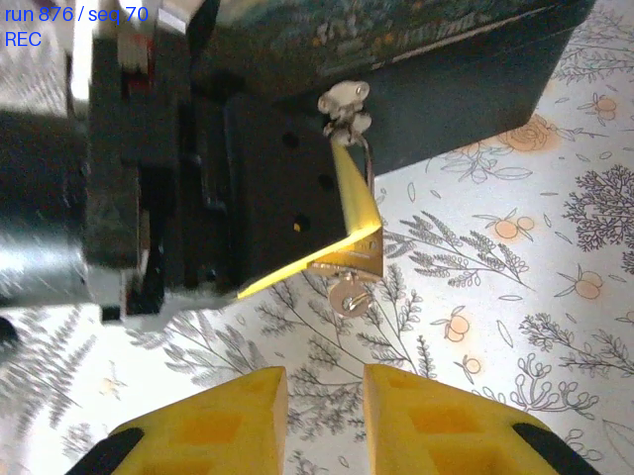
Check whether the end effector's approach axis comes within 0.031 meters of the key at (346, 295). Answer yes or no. Yes.
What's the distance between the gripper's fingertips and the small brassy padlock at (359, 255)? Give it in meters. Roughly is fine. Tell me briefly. Close to 0.06 meters.
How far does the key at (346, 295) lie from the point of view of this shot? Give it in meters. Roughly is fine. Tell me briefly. 0.15 meters.
